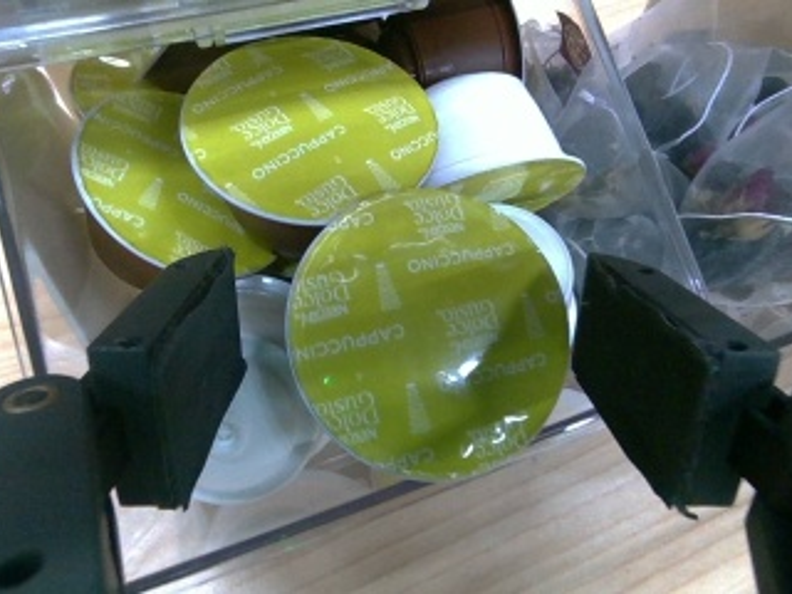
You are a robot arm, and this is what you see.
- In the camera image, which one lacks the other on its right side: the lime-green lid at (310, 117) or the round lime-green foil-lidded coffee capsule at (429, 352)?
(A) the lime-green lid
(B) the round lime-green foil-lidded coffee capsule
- B
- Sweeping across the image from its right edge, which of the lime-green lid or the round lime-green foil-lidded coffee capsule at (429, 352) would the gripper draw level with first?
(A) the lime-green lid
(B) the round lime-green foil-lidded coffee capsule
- B
